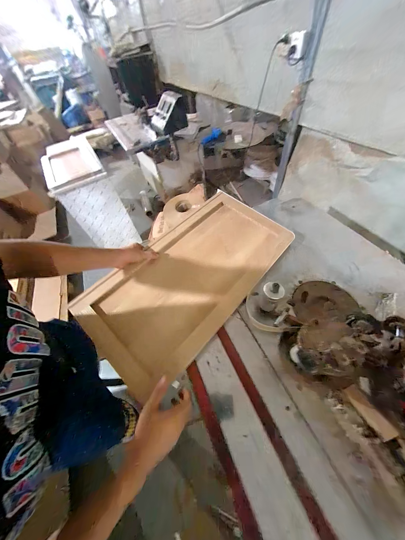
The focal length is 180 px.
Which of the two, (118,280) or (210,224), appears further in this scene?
(210,224)

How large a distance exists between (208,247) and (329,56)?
117.4 cm

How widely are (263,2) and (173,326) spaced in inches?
78.15

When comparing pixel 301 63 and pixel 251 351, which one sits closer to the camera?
pixel 251 351

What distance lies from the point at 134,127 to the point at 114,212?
3.113 feet

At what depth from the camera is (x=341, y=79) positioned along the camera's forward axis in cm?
93.4

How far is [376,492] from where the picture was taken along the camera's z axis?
0.33m

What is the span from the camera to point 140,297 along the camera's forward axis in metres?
0.58

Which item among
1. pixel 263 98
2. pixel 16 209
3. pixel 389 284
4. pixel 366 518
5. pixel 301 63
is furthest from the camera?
pixel 16 209

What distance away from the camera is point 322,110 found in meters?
1.06

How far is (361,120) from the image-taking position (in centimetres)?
96.2

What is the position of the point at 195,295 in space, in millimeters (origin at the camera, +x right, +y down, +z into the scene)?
(-23, 86, 597)

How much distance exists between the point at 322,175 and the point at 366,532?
1451 millimetres

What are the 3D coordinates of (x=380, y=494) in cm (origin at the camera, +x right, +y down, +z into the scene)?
(32.4, 40.8, 32.6)

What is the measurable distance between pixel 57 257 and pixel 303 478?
2.401ft

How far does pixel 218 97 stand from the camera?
1.78 metres

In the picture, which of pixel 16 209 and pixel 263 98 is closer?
pixel 263 98

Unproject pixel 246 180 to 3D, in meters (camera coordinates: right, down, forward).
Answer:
(0.591, -1.196, 2.404)

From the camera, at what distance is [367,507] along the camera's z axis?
1.047ft

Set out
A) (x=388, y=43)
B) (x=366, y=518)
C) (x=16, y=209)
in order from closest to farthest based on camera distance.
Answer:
(x=366, y=518) < (x=388, y=43) < (x=16, y=209)

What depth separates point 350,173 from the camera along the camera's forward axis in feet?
3.41

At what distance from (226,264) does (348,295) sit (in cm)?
40.8

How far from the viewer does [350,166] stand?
1.01 m
